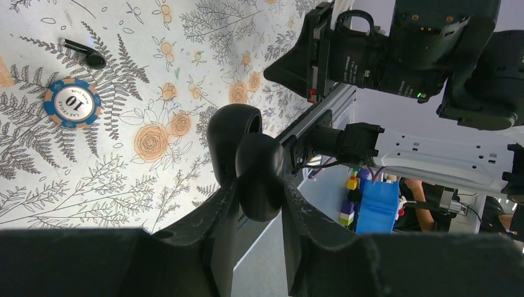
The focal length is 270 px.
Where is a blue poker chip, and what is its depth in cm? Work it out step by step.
Position in the image: (71, 99)
Edges: (72, 78), (72, 128)
Size in pixels = 128 - 78 = 50 px
Physical size ~ 4.0 cm
Distance from the camera = focal length * physical size / size in pixels = 270 * 4.0 / 50 = 21.6 cm
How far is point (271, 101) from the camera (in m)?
0.453
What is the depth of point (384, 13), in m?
0.667
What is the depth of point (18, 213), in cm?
19.9
